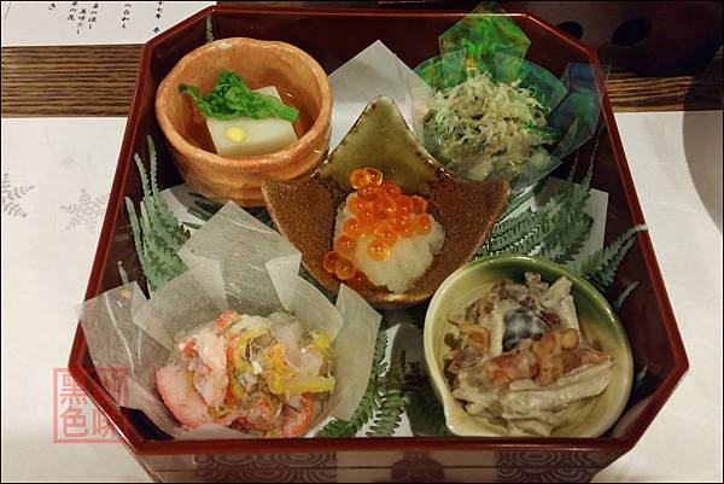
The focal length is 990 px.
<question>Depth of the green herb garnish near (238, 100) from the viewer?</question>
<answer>~43 cm</answer>
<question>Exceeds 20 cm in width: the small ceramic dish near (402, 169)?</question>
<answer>No</answer>
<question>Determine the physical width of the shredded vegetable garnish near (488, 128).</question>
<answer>~6 cm</answer>
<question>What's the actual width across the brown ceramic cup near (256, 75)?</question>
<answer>~7 cm</answer>
